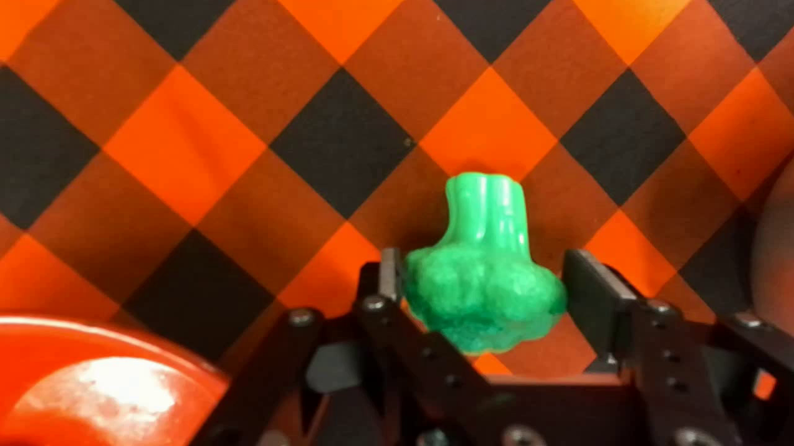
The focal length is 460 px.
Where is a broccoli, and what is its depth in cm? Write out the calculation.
Location: (487, 263)
Opposite edges: (447, 206), (508, 351)
Apparent size = √((508 - 447)² + (351 - 206)²) = 157 px
Physical size ≈ 5.3 cm
Depth = focal length × physical size / apparent size = 460 × 5.3 / 157 = 15.5 cm
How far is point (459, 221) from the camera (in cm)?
15.5
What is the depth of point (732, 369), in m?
0.114
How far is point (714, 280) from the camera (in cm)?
20.0
